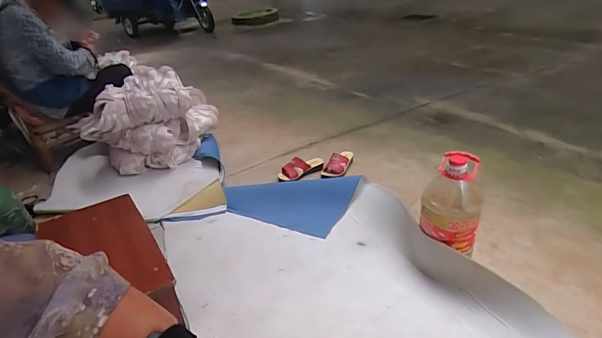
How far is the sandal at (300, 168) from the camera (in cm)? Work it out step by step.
Edges: (277, 178), (322, 159)
Real span: about 21.3 cm
Span in the image = sqrt((322 - 277)^2 + (178 - 159)^2) = 49 px
Focal length: about 350 px
Distance = focal length * real span / span in the image = 350 * 21.3 / 49 = 152.1 cm
